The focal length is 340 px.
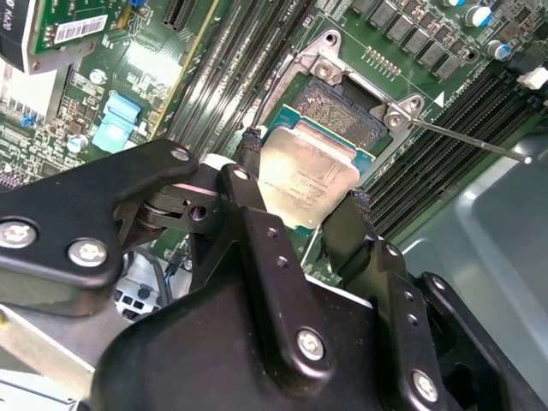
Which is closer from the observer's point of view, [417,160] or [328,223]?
[328,223]

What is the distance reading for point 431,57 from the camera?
6.30 inches

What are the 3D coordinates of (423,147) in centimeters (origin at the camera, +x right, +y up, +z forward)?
(8.4, 3.1, 18.9)

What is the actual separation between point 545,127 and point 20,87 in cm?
27.9

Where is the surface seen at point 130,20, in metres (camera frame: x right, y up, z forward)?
(-0.070, 0.090, 0.165)

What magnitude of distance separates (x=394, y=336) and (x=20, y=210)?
0.264ft

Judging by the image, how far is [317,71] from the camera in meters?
0.166

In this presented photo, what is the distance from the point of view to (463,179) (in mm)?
202

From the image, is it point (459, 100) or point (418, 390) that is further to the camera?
point (459, 100)

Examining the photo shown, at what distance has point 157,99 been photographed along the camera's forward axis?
18.6 centimetres

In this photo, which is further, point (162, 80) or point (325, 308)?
point (162, 80)

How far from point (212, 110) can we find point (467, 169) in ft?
0.486

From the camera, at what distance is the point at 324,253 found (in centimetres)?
22.4

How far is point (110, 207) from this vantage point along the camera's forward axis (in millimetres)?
73

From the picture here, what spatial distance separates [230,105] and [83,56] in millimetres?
71

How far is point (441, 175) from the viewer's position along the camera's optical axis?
19.9 cm

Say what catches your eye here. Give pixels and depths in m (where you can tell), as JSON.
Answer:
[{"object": "thin metal lever", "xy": [467, 137]}, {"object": "cpu", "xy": [312, 167], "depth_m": 0.143}]

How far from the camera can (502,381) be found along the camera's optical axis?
82 mm
